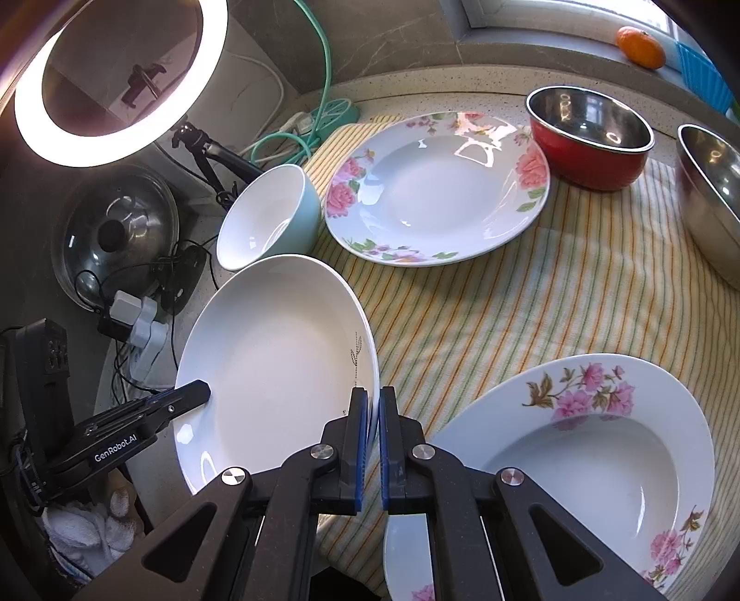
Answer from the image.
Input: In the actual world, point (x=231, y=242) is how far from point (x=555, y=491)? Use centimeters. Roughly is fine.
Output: Approx. 31 cm
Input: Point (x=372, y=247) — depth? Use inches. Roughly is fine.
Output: Approx. 7 in
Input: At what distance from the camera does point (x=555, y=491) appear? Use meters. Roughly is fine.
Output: Approx. 0.11 m
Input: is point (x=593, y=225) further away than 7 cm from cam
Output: Yes
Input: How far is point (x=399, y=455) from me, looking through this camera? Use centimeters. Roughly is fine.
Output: Approx. 8 cm
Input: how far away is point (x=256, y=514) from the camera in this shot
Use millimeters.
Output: Approx. 62 mm
